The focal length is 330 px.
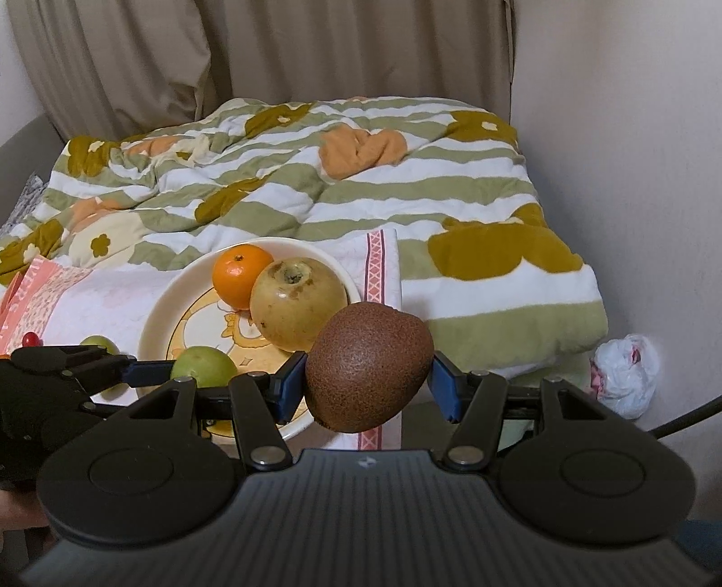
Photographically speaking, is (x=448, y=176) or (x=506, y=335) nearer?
(x=506, y=335)

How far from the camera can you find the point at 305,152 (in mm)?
743

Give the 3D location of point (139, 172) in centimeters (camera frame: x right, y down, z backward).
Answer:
(-72.6, -33.8, -86.8)

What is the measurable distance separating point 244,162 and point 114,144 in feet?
1.94

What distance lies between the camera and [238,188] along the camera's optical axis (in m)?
0.73

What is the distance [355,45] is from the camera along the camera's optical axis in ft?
3.40

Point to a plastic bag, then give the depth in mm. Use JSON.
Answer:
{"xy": [625, 370], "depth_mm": 455}

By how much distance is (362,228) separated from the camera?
0.63 m

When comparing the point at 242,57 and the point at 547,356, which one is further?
the point at 242,57

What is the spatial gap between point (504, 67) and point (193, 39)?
1.13 meters

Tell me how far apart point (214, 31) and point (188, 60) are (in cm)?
15.2

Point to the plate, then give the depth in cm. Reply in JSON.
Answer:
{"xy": [154, 325], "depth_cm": 26.3}

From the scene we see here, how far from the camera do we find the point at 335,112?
98.7 centimetres

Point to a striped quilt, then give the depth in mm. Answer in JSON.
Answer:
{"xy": [316, 181], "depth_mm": 725}

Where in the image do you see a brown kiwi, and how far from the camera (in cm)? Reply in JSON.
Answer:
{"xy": [368, 366], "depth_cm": 11.5}

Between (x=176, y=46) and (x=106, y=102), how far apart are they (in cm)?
50.0

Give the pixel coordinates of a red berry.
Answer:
(30, 337)

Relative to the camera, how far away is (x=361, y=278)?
0.31 metres

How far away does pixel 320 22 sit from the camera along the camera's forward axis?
974mm

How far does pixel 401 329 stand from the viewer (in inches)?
4.99

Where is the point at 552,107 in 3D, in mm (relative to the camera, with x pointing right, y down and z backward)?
(518, -471, -741)

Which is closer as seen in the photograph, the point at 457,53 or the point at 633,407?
the point at 633,407
